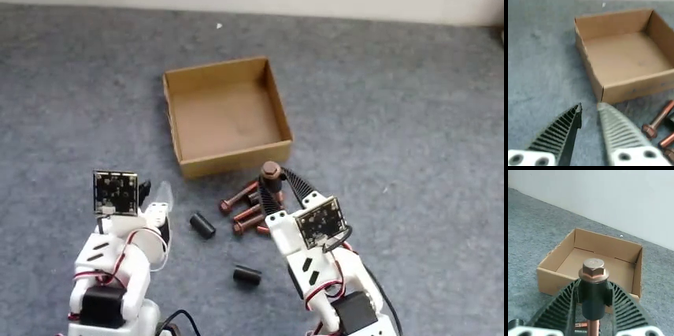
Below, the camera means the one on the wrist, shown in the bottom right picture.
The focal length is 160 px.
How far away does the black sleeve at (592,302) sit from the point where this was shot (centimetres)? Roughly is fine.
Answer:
11cm.
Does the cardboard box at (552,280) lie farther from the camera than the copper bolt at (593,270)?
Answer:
Yes.
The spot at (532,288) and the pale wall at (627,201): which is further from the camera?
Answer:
The pale wall at (627,201).
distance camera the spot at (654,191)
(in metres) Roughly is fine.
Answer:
0.39m.
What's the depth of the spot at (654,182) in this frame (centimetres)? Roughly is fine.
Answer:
38cm.
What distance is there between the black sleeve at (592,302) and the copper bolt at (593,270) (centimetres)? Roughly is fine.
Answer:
3cm.
